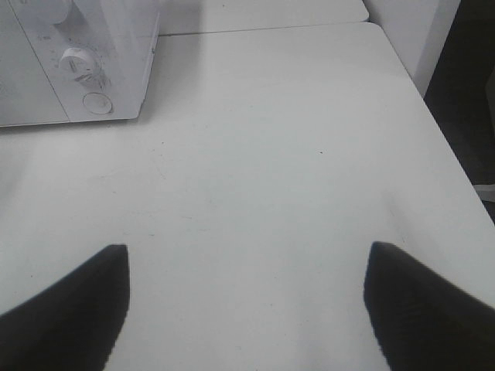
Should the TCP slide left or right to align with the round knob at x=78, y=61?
Left, that's it.
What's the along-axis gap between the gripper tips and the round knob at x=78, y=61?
Roughly 35.8 centimeters ahead of the tips.
